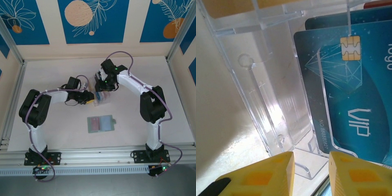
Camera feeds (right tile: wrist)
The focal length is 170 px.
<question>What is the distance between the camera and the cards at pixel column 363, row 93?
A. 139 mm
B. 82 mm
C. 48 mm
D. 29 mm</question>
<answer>B. 82 mm</answer>
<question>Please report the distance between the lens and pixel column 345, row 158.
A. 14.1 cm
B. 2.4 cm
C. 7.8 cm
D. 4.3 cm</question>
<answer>C. 7.8 cm</answer>
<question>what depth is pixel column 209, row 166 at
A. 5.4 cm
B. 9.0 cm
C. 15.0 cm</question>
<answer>B. 9.0 cm</answer>
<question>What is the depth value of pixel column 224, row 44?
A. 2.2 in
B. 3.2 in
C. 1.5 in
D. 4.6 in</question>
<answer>B. 3.2 in</answer>
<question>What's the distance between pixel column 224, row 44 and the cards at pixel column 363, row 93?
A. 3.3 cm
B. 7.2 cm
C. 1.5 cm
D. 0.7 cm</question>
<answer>B. 7.2 cm</answer>
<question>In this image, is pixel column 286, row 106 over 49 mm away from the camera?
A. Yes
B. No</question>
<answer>A. Yes</answer>
